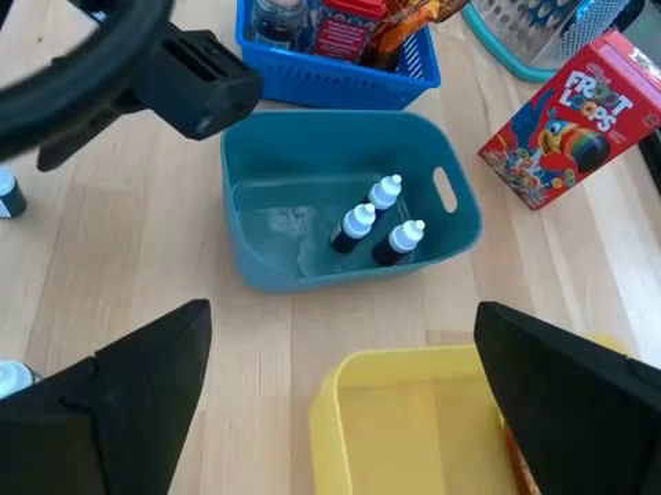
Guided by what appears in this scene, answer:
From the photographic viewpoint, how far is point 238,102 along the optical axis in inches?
6.46

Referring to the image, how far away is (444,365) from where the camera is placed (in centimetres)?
25.9

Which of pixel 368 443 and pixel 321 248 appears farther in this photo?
pixel 321 248

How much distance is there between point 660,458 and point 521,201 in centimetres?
36.0

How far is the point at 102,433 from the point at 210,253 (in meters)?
0.224

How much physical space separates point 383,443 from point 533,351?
0.201 metres

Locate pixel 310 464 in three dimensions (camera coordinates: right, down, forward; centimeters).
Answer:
(-1.1, 11.9, 24.5)

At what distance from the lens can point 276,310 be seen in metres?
0.277

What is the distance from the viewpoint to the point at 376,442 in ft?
0.859

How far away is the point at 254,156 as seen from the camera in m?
0.285

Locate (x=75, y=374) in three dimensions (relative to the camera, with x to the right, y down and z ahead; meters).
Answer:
(-0.039, 0.019, 0.066)

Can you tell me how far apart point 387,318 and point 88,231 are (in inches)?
7.66

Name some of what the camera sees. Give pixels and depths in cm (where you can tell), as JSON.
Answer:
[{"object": "yellow tray", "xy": [420, 404], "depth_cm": 28.1}, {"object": "grey-blue tray", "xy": [267, 261]}, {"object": "red cereal carton", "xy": [584, 102], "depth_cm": 32.0}]

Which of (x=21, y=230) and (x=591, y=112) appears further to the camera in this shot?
(x=591, y=112)

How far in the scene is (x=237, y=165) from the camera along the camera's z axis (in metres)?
0.287

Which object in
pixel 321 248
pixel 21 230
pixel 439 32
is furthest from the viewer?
pixel 439 32

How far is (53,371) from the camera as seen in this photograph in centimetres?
22.1

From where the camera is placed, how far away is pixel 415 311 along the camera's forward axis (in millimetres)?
310
